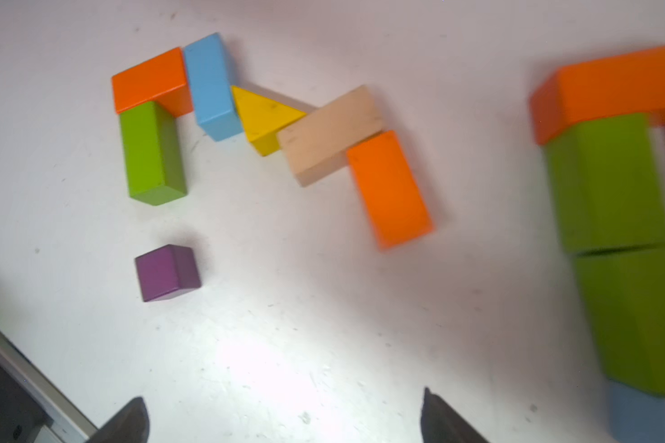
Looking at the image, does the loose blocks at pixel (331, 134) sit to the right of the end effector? yes
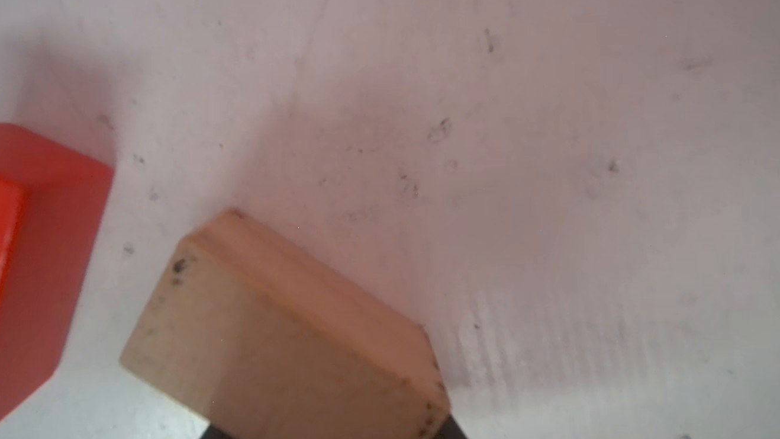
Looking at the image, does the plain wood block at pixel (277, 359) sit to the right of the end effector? no
